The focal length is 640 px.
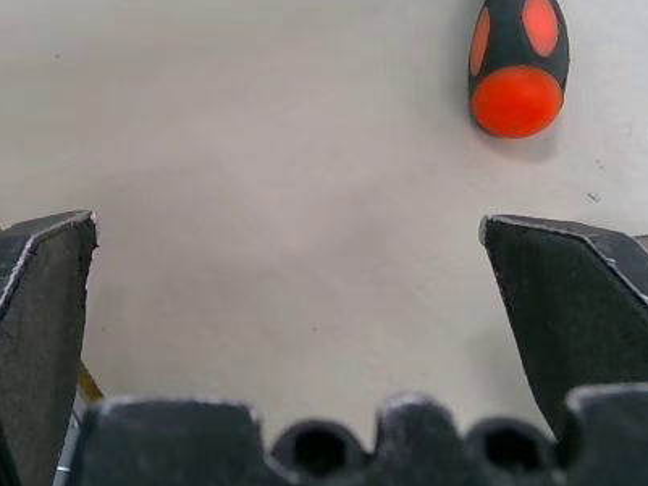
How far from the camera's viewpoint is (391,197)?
15.2 cm

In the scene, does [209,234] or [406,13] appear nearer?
[209,234]

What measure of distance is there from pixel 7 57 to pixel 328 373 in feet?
0.34

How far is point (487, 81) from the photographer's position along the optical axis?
6.98 inches

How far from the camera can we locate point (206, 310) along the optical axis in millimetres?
122

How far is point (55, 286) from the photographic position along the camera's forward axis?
3.05 inches

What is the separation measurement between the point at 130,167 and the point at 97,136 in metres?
0.01

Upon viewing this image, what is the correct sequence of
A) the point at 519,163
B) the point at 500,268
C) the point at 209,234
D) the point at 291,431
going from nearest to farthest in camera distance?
the point at 291,431, the point at 500,268, the point at 209,234, the point at 519,163

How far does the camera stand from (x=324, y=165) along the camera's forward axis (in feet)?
0.50

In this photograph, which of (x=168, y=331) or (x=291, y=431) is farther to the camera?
(x=168, y=331)

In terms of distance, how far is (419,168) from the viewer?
0.16 m

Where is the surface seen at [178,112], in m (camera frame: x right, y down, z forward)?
(-0.035, -0.032, 0.150)

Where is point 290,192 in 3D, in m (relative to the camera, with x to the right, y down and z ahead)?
(-0.008, -0.011, 0.143)

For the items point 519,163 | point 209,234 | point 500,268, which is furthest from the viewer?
point 519,163

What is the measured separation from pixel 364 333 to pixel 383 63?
0.09 meters

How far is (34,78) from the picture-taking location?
142mm

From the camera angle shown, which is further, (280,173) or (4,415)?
(280,173)

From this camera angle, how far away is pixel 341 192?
0.15m

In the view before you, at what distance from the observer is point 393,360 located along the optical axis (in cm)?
12.9

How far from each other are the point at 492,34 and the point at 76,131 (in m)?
0.12

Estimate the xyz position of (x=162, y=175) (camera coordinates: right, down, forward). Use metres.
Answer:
(-0.036, -0.015, 0.138)
